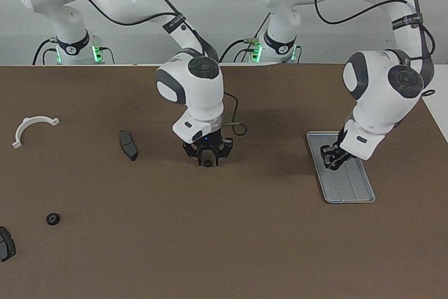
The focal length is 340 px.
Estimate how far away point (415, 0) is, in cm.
73.2
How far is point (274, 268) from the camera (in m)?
0.829
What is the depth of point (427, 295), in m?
0.806
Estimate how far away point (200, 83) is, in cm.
73.0
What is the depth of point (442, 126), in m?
1.102
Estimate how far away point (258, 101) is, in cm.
115.1
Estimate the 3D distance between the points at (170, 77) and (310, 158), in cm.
51.6
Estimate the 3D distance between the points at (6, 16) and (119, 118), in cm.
111.7
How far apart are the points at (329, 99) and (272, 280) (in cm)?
64.0
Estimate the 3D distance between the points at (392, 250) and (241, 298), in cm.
41.7
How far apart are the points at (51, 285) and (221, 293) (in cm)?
40.0
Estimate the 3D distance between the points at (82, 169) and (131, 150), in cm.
15.1
